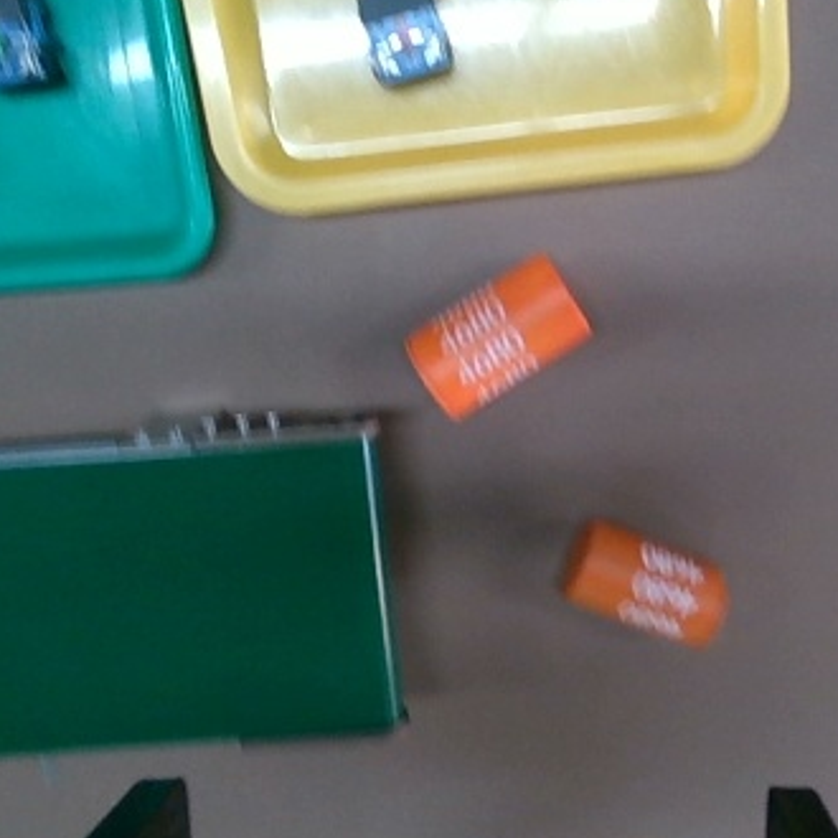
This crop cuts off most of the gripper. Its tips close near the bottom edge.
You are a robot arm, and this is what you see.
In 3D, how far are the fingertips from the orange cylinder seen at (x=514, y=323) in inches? 12.8
